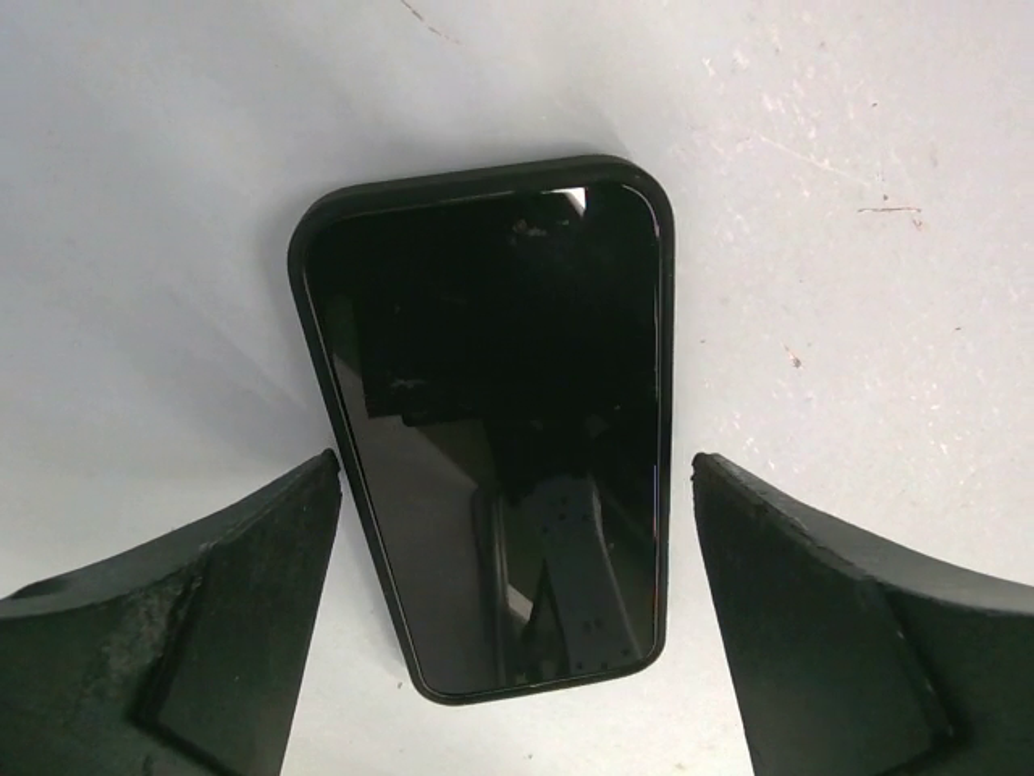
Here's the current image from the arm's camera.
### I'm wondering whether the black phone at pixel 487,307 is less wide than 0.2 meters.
Yes.

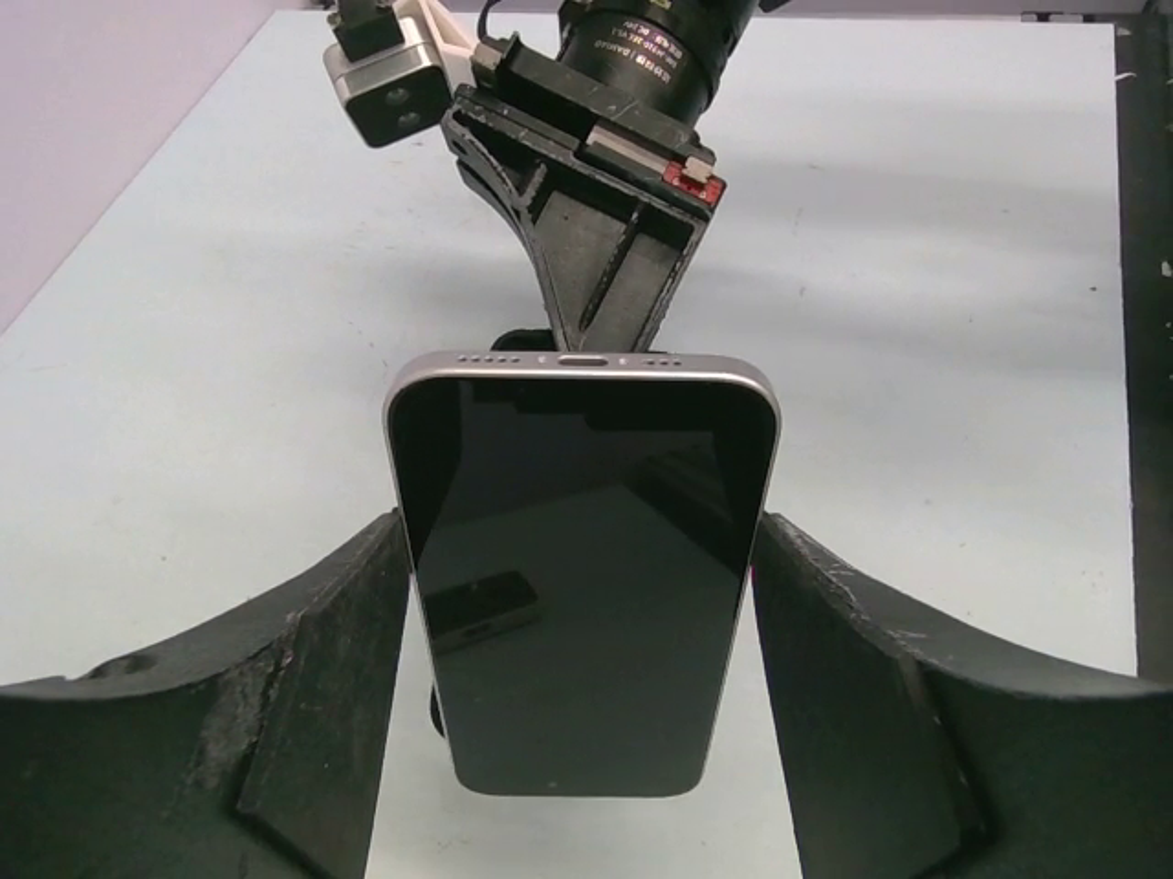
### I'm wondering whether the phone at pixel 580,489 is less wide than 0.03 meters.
No.

